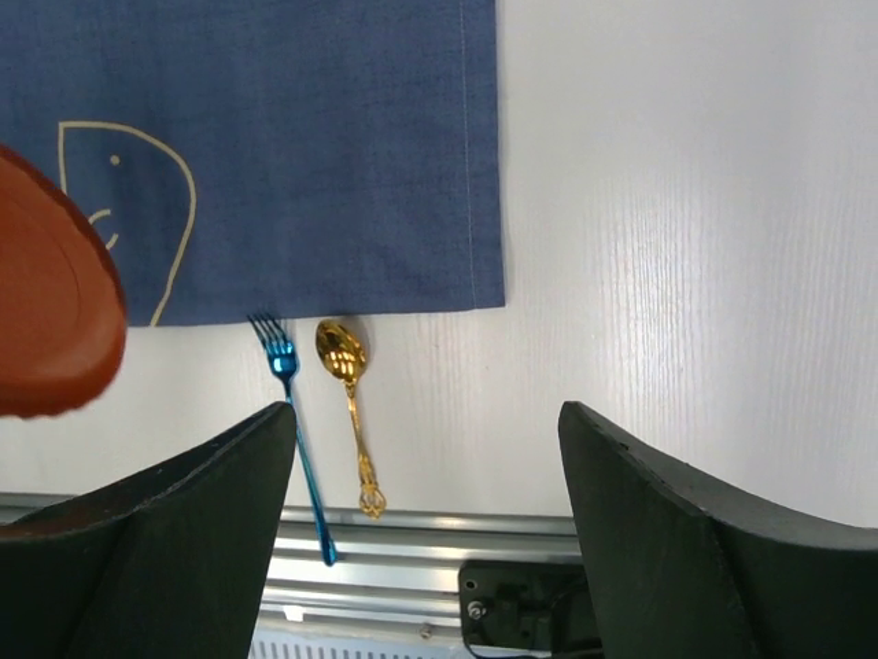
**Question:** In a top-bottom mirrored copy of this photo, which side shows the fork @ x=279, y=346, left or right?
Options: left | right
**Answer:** left

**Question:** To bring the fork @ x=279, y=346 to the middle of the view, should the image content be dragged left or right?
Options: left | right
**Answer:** right

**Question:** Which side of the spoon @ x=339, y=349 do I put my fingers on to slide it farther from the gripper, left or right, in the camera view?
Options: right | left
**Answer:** right

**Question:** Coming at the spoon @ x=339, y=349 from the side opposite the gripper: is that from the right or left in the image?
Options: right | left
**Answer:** left

